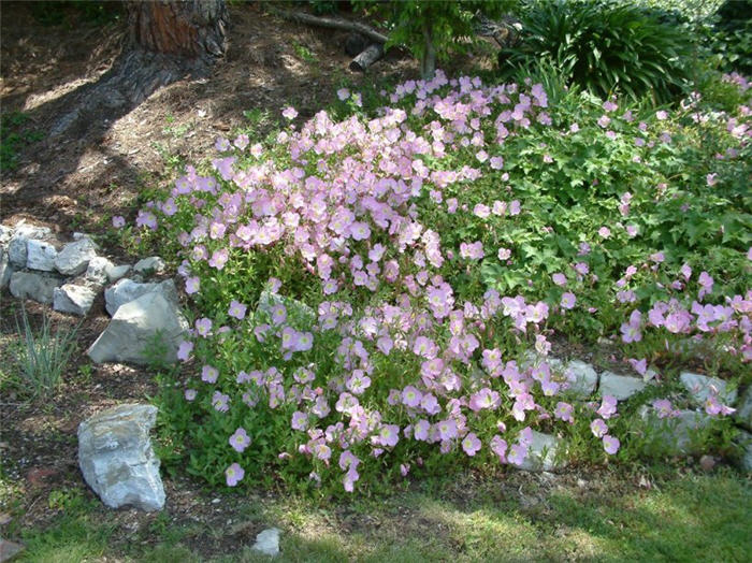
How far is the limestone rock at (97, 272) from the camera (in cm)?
474.6
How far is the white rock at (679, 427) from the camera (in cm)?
362.3
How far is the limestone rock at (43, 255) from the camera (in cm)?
494.9
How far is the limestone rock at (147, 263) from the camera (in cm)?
478.9
